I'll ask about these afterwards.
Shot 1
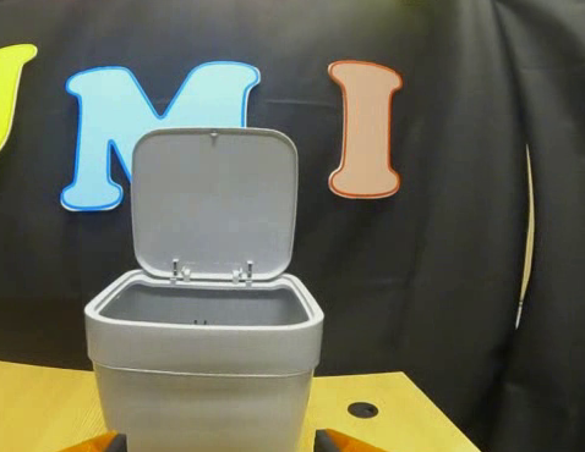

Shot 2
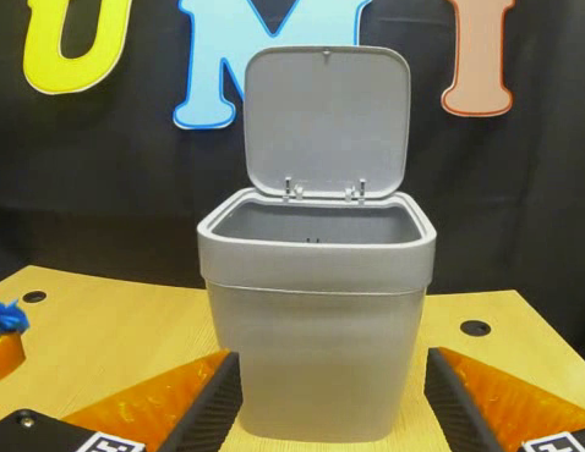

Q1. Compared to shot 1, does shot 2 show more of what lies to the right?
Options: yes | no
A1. no

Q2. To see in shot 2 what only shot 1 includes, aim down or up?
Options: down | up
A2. up

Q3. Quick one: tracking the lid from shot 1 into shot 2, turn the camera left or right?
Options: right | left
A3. right

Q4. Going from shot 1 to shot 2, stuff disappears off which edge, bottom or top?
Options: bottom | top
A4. top

